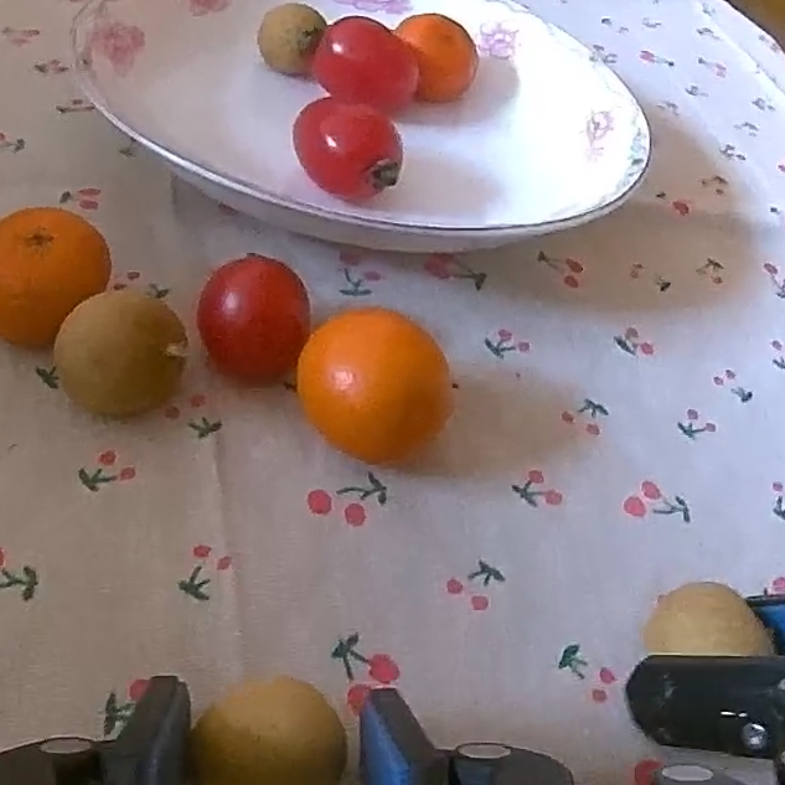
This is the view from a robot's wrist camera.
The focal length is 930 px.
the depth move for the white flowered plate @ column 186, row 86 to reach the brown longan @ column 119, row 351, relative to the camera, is closer
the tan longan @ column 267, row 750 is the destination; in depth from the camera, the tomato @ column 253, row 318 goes closer
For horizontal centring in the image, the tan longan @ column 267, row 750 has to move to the right.
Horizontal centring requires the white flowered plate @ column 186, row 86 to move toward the right.
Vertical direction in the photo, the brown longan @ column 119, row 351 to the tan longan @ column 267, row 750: down.
